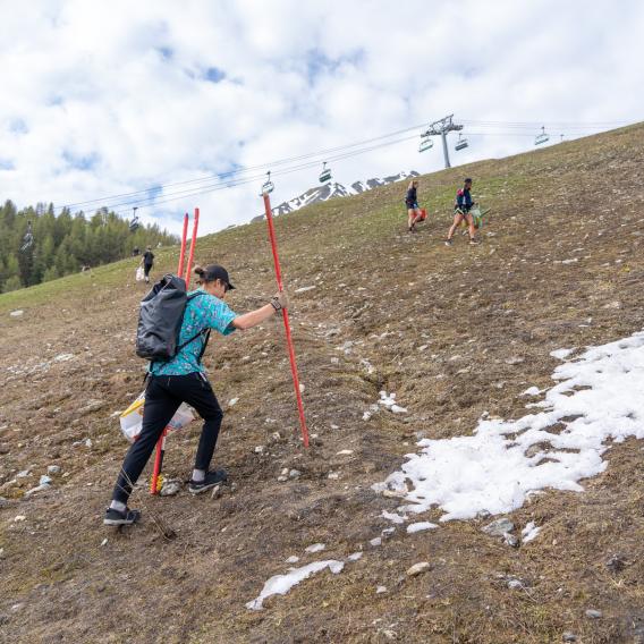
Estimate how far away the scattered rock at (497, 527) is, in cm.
436.3
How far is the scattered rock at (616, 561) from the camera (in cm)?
353.7
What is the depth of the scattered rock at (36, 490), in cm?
694.1
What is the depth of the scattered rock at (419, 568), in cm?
385.7
